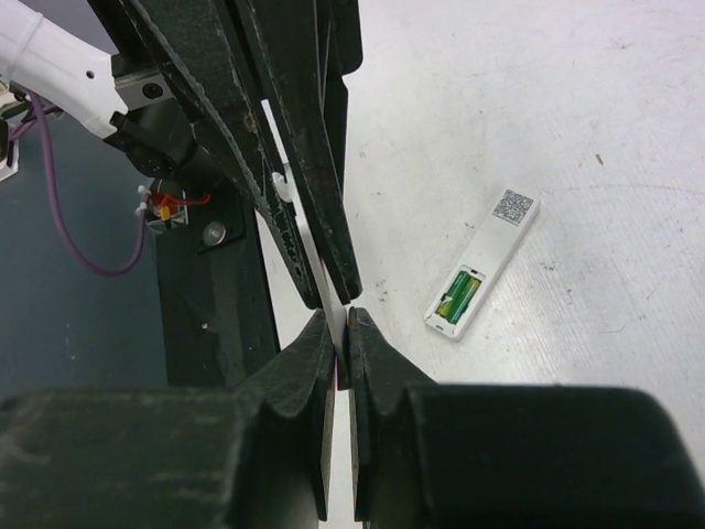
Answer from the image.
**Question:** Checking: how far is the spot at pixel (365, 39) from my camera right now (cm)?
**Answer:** Approximately 53.0 cm

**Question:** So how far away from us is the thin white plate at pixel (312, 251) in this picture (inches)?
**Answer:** Approximately 3.8 in

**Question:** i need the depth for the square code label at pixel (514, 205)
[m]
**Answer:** Approximately 0.386 m

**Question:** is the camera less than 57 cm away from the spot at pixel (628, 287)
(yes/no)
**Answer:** Yes

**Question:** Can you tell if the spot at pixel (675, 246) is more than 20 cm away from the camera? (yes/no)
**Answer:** Yes

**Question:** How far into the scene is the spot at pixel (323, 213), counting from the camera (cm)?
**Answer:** Approximately 9.4 cm

